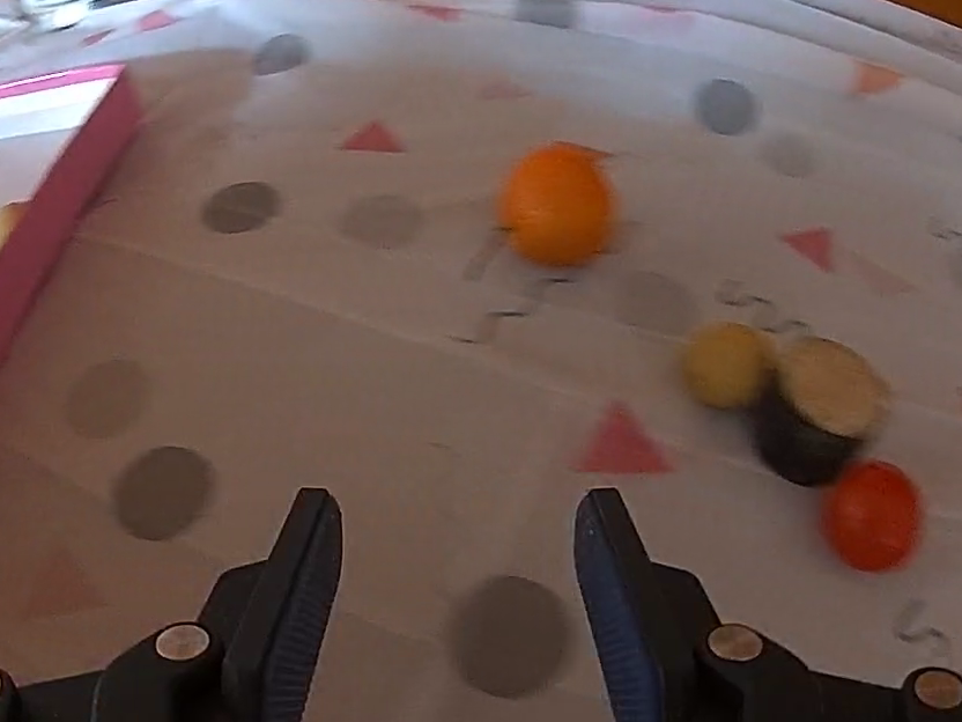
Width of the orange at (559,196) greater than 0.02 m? yes
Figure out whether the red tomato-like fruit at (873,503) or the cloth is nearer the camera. the red tomato-like fruit
